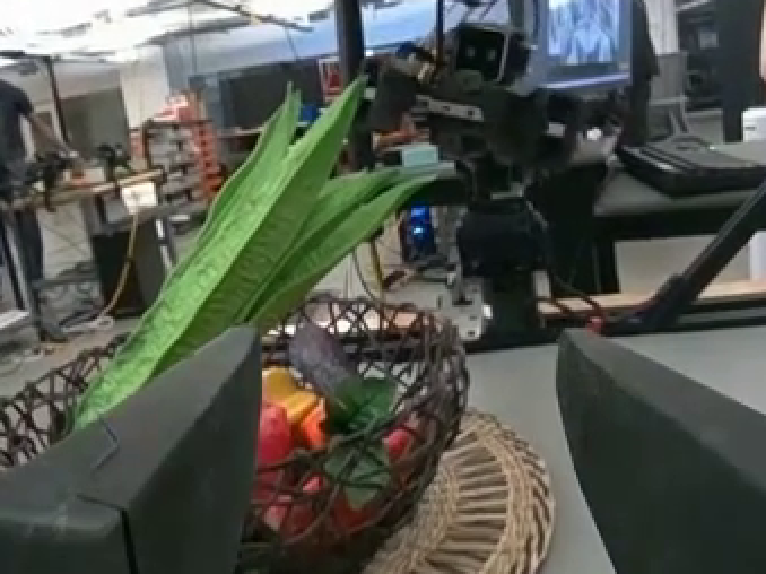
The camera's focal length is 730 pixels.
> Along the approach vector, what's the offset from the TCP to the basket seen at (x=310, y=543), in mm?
174 millimetres
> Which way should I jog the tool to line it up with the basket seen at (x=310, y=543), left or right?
left
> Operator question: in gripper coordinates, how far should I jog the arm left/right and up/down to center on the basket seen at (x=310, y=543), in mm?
left: 27 millimetres and down: 198 millimetres
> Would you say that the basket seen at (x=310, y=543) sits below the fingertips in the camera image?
yes
